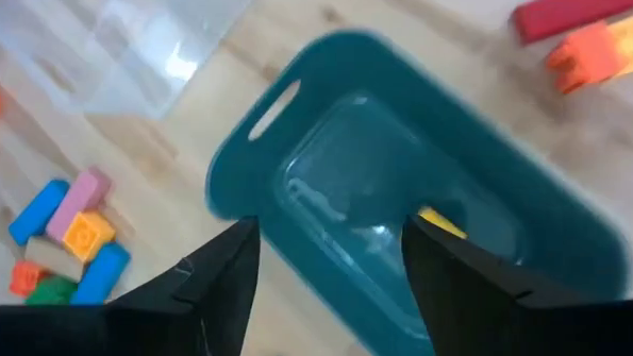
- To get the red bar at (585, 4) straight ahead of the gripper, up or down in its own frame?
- up
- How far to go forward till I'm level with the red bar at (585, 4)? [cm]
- approx. 14.8 cm
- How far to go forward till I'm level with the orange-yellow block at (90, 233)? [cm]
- approx. 17.8 cm
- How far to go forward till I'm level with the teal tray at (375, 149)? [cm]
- approx. 15.8 cm
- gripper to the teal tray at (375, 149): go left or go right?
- right
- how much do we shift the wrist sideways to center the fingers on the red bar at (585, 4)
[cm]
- 16.9 cm to the right
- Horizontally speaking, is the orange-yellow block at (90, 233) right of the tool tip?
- no
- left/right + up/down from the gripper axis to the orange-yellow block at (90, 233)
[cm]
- 20.7 cm to the left; 10.5 cm down
